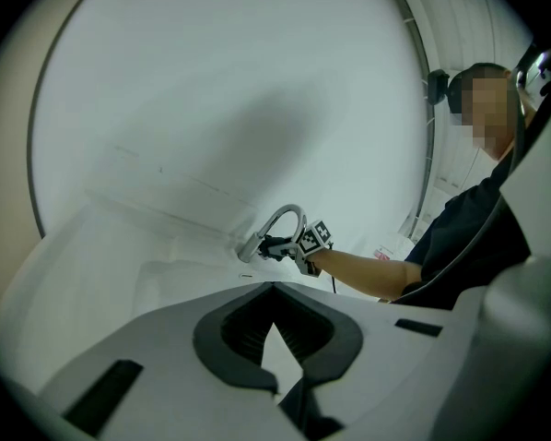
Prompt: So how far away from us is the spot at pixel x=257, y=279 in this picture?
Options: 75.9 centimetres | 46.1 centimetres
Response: 46.1 centimetres

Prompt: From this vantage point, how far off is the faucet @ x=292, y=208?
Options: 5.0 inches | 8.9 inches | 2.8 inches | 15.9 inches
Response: 15.9 inches

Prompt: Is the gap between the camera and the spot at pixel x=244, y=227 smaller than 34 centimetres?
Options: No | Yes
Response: No

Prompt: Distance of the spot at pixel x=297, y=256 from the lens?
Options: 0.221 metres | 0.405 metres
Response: 0.405 metres

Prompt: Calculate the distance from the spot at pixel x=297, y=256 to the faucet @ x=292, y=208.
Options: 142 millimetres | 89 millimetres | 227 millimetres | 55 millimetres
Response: 142 millimetres

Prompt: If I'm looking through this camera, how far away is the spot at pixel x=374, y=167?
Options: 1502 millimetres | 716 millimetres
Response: 716 millimetres

